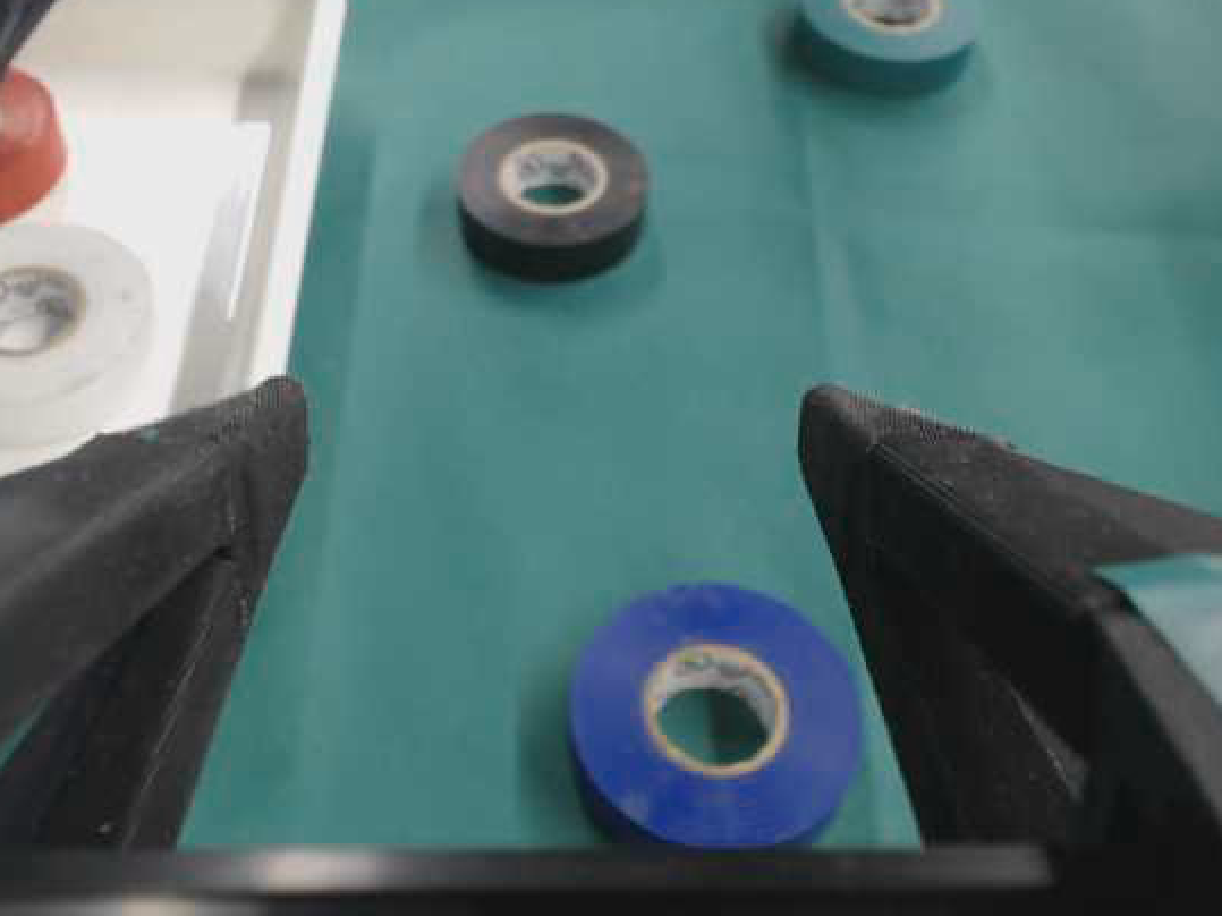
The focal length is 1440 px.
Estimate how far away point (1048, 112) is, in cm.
55.6
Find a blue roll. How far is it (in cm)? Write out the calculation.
Position in the image: (735, 642)
Edges: (570, 716), (858, 716)
Size in the image = 858 - 570 = 288 px
Physical size ≈ 7.4 cm
Depth = focal length · physical size / size in the image = 1440 · 7.4 / 288 = 37.0 cm
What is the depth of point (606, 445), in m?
0.45
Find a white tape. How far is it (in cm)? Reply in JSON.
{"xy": [26, 332], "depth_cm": 45.1}
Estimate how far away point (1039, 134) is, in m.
0.55
